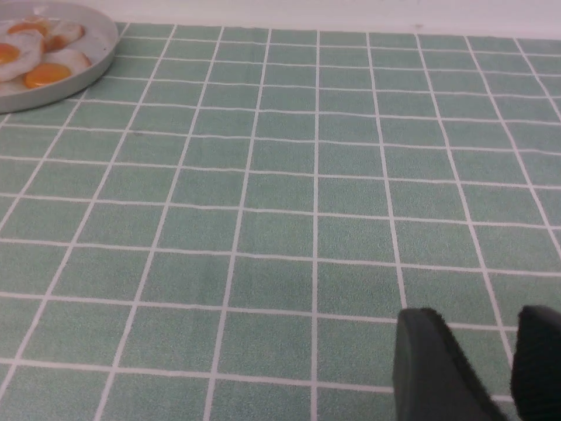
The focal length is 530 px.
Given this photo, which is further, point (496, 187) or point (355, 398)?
point (496, 187)

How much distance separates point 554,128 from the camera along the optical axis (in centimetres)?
42.2

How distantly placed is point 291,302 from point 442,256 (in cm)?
9.7

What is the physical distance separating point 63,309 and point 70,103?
215 millimetres

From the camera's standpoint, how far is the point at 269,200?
0.350 m

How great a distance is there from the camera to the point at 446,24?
21.55 inches

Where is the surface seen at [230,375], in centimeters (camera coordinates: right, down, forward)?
(-2.4, 8.0, 25.4)

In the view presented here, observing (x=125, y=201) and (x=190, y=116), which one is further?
(x=190, y=116)

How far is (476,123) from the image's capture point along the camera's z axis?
42.6 centimetres

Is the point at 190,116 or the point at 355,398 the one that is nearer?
the point at 355,398

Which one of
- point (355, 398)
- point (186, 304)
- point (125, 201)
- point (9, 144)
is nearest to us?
point (355, 398)

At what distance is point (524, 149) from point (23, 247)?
35.1 centimetres

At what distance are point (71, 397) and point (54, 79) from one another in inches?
11.39

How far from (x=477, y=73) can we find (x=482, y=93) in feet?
0.113

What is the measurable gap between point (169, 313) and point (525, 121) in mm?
318

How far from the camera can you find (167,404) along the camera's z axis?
0.242m

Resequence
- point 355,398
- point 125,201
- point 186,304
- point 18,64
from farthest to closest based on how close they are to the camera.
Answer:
point 18,64
point 125,201
point 186,304
point 355,398

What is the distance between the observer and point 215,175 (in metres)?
0.368

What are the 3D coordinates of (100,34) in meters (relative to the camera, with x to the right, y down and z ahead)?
(-0.172, -0.168, 0.507)

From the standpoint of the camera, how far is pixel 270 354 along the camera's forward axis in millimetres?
264

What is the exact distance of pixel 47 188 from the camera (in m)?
0.354

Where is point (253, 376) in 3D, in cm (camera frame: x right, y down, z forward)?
(-1.3, 8.0, 25.4)

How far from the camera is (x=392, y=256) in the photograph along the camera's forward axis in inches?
12.43
